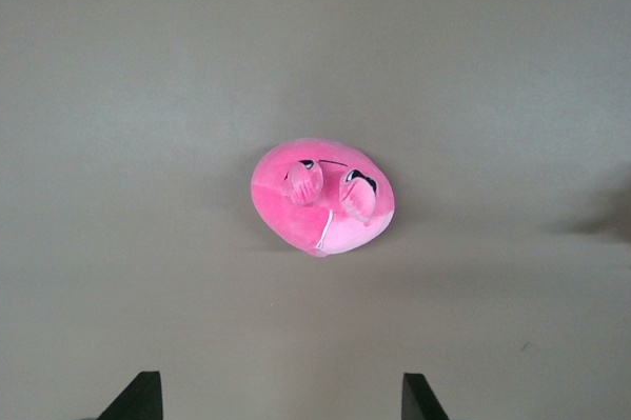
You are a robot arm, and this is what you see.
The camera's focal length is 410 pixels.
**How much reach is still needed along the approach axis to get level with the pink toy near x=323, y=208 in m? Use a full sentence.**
The approach-axis offset between the TCP and the pink toy near x=323, y=208 is 0.318 metres.

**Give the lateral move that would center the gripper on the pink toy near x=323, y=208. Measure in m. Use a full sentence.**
Measured left/right from the fingertips, the pink toy near x=323, y=208 sits 0.028 metres right.

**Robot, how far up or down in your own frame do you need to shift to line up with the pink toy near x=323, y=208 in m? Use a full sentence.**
The up/down offset of the pink toy near x=323, y=208 from the tool axis, in the gripper frame, is 0.075 metres up.

